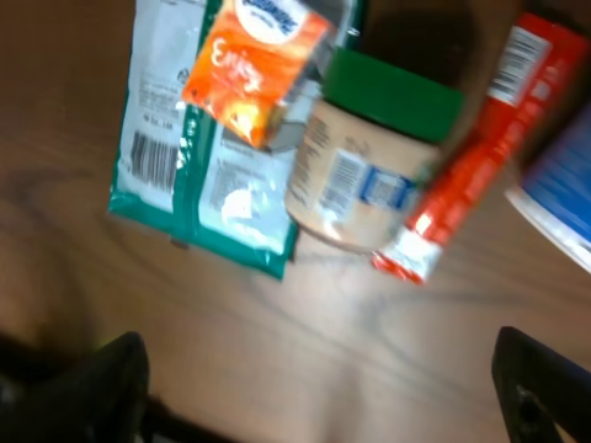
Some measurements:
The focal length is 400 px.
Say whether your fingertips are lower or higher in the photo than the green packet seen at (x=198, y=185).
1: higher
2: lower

2

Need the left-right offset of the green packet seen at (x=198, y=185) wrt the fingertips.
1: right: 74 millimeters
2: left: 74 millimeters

2

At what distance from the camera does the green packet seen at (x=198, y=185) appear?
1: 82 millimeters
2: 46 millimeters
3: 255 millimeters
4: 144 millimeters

3

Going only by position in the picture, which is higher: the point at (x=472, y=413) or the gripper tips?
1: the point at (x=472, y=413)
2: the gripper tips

2

